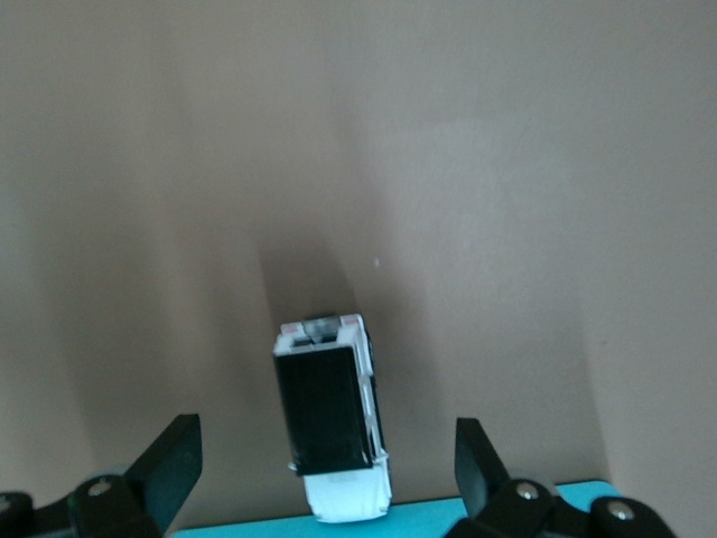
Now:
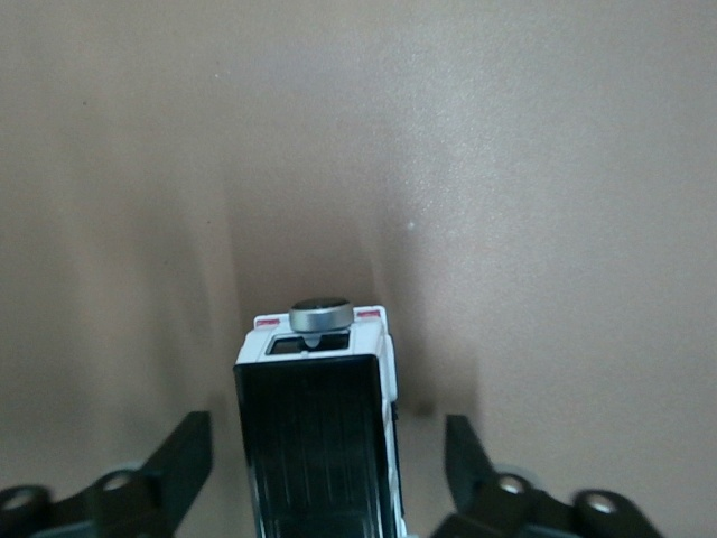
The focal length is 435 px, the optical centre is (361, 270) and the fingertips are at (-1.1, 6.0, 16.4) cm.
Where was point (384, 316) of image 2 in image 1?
[361, 320]
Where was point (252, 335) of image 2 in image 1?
[281, 337]
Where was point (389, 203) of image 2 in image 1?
[362, 248]
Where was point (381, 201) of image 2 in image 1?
[356, 247]
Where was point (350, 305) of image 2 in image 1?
[337, 315]
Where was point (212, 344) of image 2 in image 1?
[254, 334]
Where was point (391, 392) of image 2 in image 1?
[367, 368]
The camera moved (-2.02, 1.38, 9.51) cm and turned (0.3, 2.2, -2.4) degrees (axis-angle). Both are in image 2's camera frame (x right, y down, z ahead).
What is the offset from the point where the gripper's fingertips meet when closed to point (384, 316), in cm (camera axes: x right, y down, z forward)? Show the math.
Match in image 1: (361, 320)
Lens distortion: small
Without the rotation = (361, 320) rotated by (-0.3, -2.2, 2.4) degrees = (342, 322)
Shift in x = 342 - 384 = -42 px
Pixels from centre = 342 - 361 = -19 px
Depth = (focal length * move right - pixels from centre * move ahead) / shift = (435 * (-2.02) - (-19) * 9.51) / (-42) = (-878.7 - (-180.69)) / (-42) = -698.01 / (-42) = 16.6 cm
Right of the camera = (x - centre x) * depth / focal length = (384 - 361) * 16.6 / 435 = 0.9 cm
Down from the camera = (y - centre y) * depth / focal length = (316 - 270) * 16.6 / 435 = 1.8 cm
From the fingertips = (right, down, depth) - fingertips = (0.9, 1.8, 16.6) - (-1.1, 6.0, 16.4) = (2.0, -4.2, 0.2) cm
Between the fingers? no
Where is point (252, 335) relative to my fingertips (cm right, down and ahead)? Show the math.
Match in image 1: (281, 337)
Lens distortion: small
Without the rotation = (281, 337) rotated by (-0.3, -2.2, 2.4) degrees = (261, 336)
Shift in x = 261 - 252 = 9 px, too small to triangulate
Depth ≈ 14.6 cm
Right of the camera = (x - centre x) * depth / focal length = (252 - 361) * 14.6 / 435 = -3.7 cm
Down from the camera = (y - centre y) * depth / focal length = (335 - 270) * 14.6 / 435 = 2.2 cm
From the fingertips = (right, down, depth) - fingertips = (-3.7, 2.2, 14.6) - (-1.1, 6.0, 16.4) = (-2.6, -3.8, -1.8) cm
Between the fingers? no
